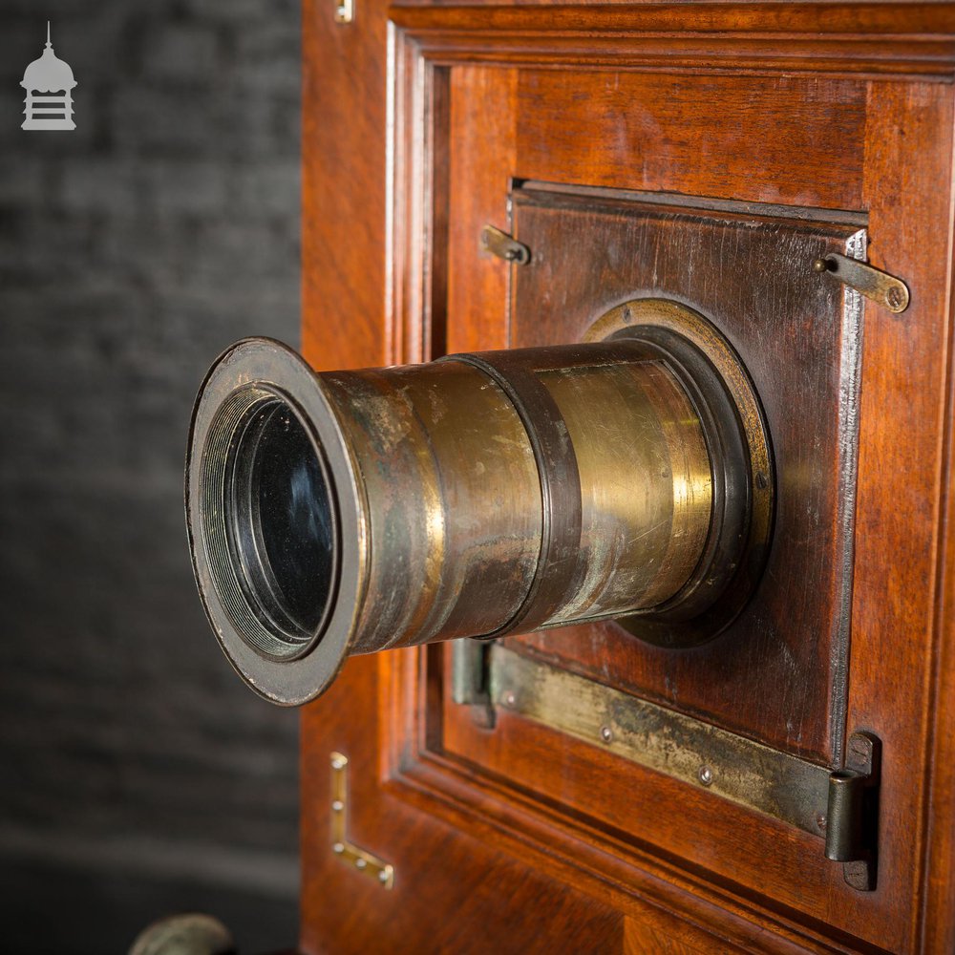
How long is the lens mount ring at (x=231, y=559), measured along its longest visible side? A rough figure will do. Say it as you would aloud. eleven centimetres
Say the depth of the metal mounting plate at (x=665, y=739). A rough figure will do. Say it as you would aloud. eighty-five centimetres
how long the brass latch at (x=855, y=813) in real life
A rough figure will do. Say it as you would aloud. five centimetres
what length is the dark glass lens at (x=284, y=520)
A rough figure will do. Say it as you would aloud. eight centimetres
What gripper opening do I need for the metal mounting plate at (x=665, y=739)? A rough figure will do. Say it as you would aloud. two centimetres
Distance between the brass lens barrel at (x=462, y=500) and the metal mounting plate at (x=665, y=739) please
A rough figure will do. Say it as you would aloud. fifteen centimetres
